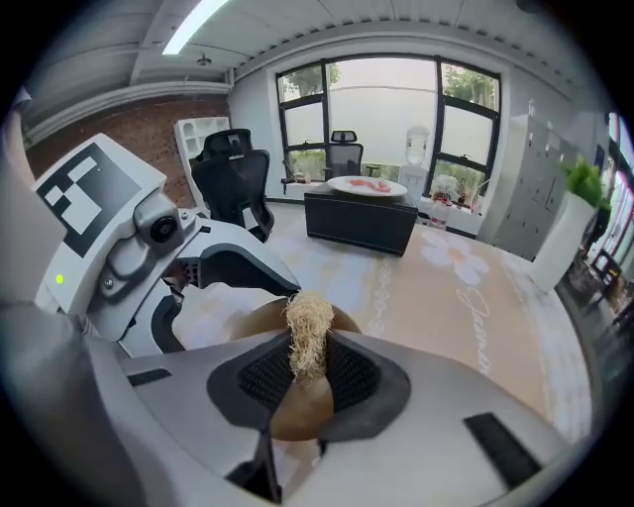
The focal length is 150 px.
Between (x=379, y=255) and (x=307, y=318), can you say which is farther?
(x=379, y=255)

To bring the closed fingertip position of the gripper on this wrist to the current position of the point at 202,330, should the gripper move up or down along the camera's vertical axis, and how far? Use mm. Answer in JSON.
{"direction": "down", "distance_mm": 43}

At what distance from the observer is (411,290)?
19.3 centimetres

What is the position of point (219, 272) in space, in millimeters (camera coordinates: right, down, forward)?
(-93, 15, 130)

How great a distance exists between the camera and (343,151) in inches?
68.17

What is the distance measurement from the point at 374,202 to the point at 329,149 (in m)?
2.10

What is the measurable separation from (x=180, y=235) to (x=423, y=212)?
2.35 m

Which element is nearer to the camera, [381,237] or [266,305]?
[266,305]

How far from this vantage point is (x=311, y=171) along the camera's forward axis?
8.398ft

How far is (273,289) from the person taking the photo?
0.13 metres

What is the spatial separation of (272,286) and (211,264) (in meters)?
0.06

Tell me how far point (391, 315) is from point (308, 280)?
0.12 m

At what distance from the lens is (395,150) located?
5.685 feet

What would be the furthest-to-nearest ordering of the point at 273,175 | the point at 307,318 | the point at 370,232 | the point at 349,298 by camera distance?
the point at 273,175
the point at 370,232
the point at 349,298
the point at 307,318

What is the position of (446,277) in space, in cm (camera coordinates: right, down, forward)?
(22.3, 3.5, 20.5)

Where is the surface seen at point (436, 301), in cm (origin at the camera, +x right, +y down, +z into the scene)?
(17.2, 6.3, 17.4)

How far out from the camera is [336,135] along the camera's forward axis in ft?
5.31

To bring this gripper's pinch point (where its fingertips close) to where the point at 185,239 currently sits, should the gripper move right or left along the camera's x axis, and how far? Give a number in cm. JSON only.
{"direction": "left", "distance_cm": 8.5}

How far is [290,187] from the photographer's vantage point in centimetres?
264.8

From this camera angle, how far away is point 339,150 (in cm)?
174.0

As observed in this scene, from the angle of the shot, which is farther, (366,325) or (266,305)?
(366,325)

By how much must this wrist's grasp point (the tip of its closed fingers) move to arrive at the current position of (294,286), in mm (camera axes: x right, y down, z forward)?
(-11, -27, 25)

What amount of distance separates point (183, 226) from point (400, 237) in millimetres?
276

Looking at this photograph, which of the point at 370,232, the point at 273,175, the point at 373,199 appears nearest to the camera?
the point at 373,199

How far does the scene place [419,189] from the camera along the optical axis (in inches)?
59.01

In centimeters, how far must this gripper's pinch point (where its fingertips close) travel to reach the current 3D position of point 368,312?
10.0

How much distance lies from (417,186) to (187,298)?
2.14m
